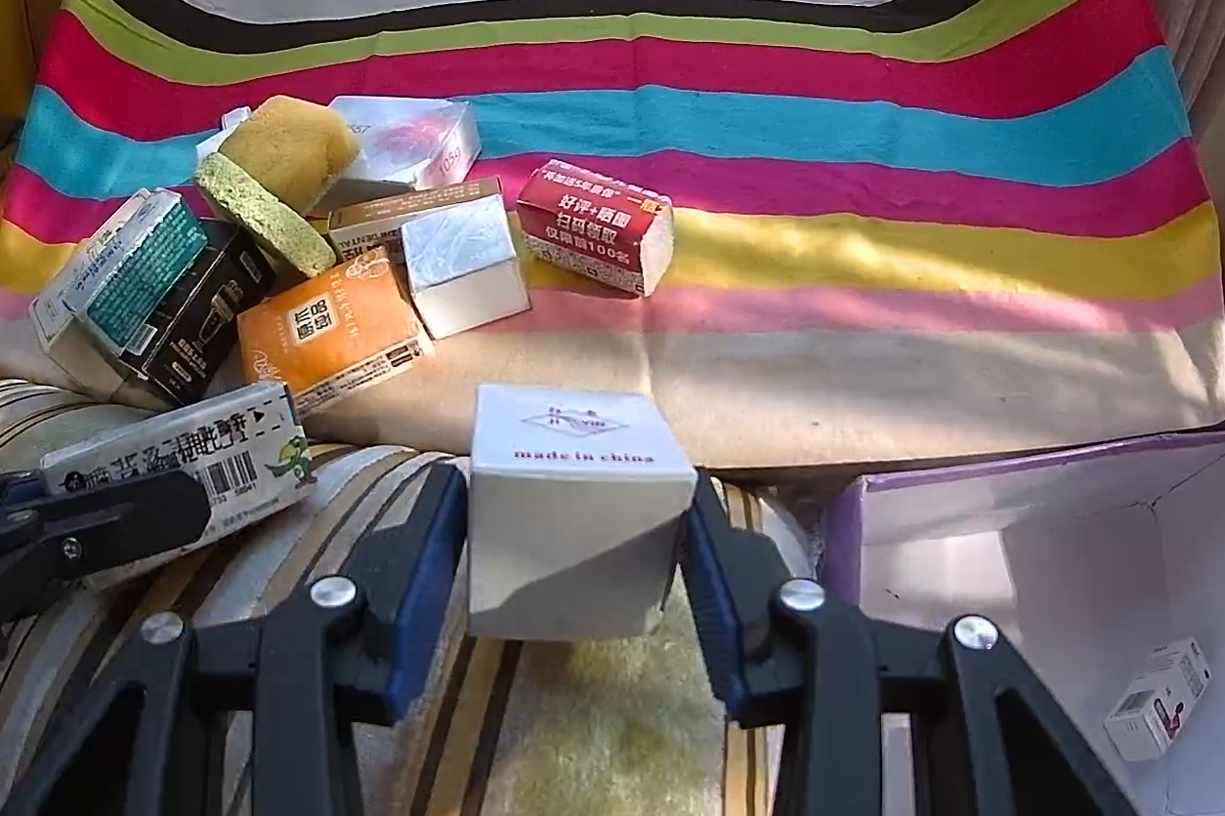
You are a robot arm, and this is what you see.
- the small box at [580, 483] width, estimated: 1.5 in.
- the orange box at [342, 329] distance to camera: 8.5 in.
- the purple-rimmed white bin depth (from camera): 10.1 in.
- the striped cloth at [890, 73] depth estimate: 13.5 in.
